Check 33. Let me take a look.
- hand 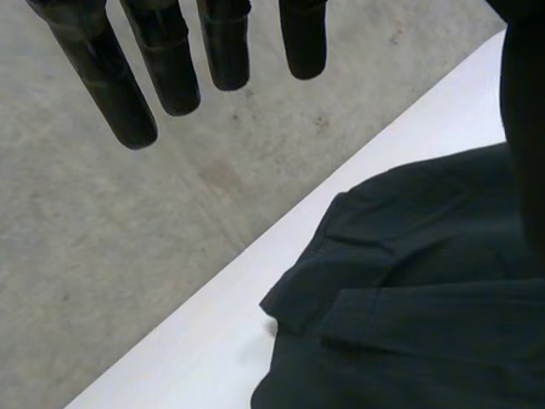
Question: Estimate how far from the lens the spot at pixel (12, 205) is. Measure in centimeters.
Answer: 55.2 cm

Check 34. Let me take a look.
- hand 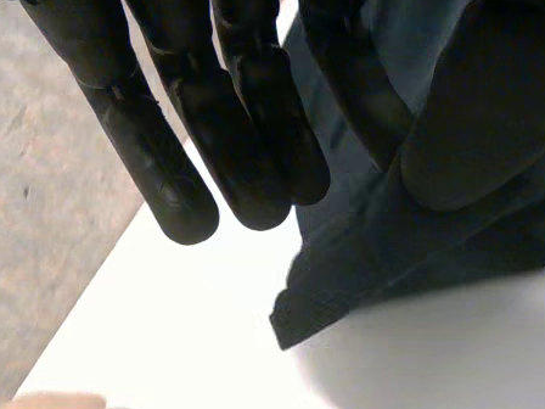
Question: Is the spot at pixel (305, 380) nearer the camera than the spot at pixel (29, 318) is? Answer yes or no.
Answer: yes

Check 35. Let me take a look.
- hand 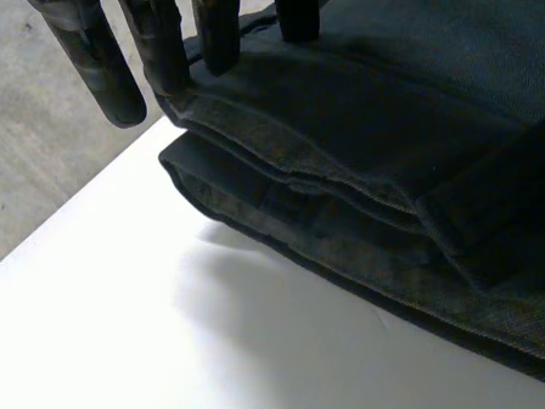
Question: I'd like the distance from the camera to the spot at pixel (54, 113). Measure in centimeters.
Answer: 53.7 cm

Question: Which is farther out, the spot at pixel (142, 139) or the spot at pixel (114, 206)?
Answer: the spot at pixel (142, 139)

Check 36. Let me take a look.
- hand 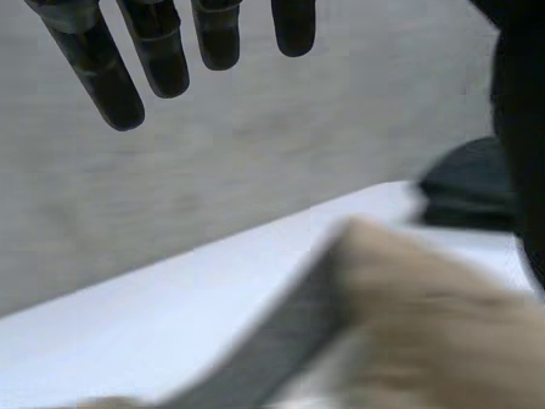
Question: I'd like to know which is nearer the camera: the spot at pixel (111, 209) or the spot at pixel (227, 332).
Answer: the spot at pixel (227, 332)

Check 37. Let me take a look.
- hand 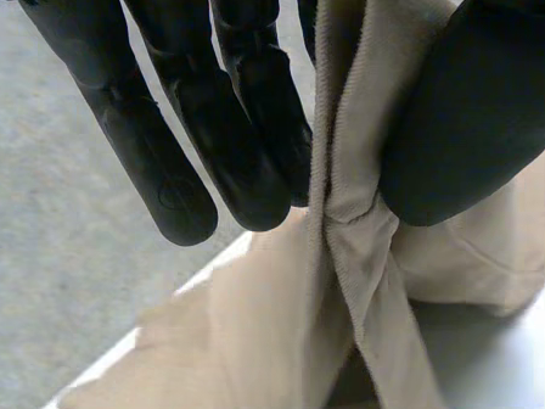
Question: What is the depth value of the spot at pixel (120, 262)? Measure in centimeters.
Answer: 64.8 cm

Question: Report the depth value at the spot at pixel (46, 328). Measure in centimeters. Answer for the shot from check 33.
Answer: 56.5 cm

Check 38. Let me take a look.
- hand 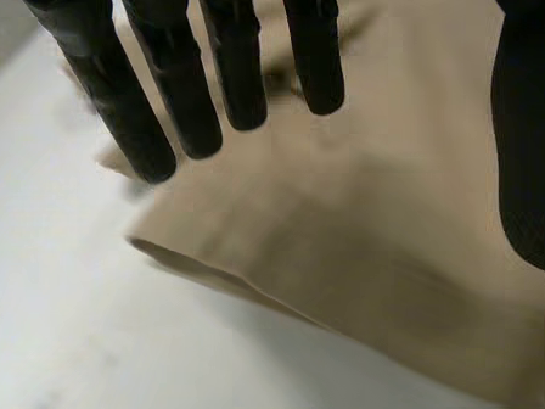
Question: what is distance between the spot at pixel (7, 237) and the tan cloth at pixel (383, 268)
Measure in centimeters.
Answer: 32.4 cm

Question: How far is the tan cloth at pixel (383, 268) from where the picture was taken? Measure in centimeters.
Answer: 19.6 cm

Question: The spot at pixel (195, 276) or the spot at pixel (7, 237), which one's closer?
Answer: the spot at pixel (195, 276)

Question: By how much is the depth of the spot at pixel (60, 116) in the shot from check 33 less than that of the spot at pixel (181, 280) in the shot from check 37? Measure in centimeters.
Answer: 10.6 cm

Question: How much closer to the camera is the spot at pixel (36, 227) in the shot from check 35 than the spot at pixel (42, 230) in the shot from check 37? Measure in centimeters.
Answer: 8.0 cm

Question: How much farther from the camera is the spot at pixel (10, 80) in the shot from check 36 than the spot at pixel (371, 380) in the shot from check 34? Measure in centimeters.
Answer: 44.8 cm

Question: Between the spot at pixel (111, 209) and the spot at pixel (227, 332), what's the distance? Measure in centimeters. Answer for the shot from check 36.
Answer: 32.3 cm

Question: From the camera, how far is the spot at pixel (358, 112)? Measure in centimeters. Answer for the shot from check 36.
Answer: 94.9 cm

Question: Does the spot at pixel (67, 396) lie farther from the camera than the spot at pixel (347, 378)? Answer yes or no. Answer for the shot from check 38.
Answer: yes

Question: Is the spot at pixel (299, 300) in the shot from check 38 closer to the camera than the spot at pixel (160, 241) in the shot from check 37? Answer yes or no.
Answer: yes

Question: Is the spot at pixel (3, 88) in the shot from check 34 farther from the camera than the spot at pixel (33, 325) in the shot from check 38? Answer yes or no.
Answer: yes

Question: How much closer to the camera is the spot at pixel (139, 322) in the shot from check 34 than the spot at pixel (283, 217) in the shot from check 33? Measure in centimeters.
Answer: 34.9 cm

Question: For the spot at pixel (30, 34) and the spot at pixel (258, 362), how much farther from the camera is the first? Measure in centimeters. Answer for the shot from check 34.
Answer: 27.5 cm

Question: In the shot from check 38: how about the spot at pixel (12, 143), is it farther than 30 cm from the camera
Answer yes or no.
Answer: yes

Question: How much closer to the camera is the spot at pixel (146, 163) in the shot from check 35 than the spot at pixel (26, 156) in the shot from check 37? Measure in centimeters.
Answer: 12.1 cm

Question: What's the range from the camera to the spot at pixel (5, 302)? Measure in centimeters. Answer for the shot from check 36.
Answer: 61.6 cm

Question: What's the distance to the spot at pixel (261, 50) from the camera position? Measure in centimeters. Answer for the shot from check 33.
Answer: 68.4 cm

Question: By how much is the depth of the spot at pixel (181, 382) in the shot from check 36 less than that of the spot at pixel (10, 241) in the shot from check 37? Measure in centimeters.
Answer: 22.5 cm

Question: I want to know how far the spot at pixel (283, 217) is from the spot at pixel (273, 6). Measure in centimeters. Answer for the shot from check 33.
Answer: 29.7 cm

